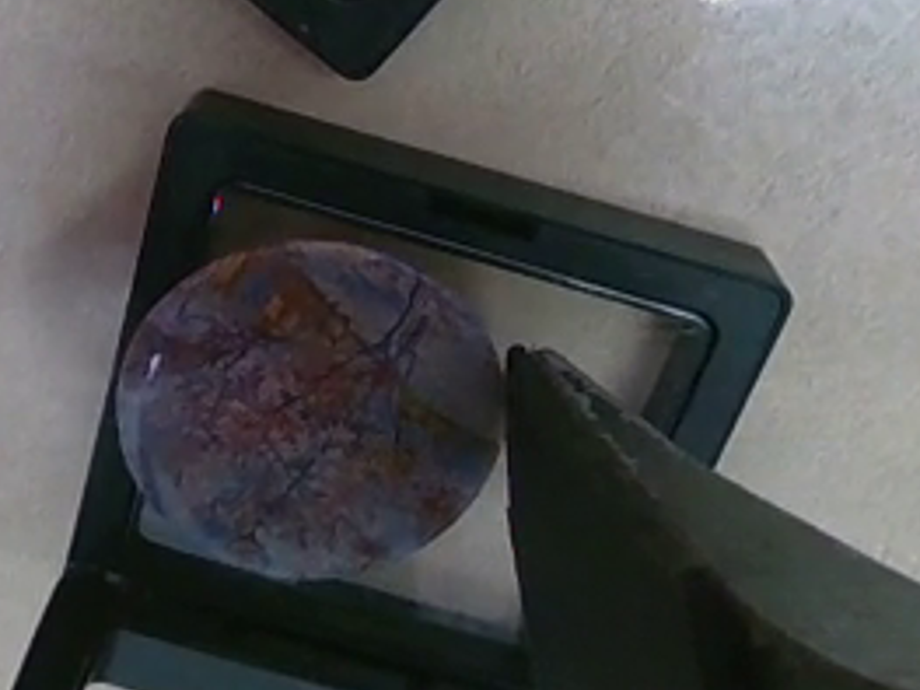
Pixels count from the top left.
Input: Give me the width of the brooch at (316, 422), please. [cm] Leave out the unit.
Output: 4.1
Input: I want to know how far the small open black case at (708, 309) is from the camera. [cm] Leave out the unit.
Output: 15.0
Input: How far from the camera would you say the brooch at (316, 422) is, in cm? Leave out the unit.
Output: 14.0
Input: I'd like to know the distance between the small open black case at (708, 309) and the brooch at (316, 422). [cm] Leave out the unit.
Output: 4.6
